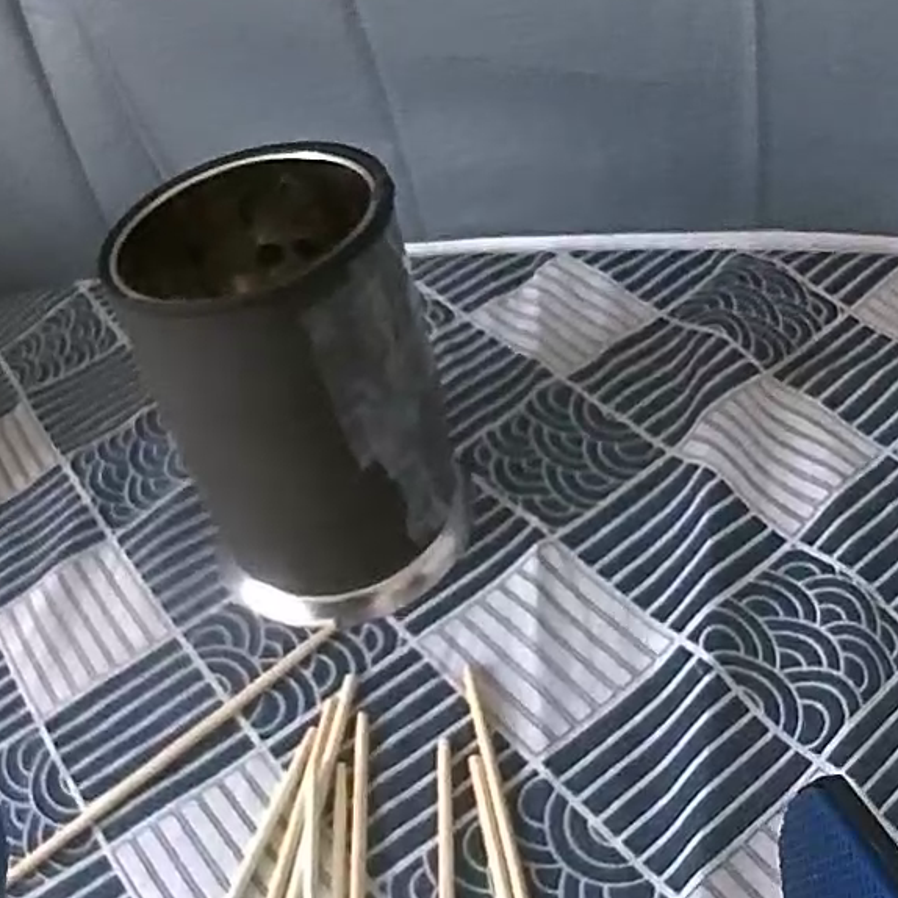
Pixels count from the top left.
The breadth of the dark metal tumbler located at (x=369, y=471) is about 101 millimeters.
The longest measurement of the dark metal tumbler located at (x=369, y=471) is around 196 millimeters.
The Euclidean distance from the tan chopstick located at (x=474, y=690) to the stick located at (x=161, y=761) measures 128 millimeters.
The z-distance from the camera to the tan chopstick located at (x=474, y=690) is 368 millimeters.
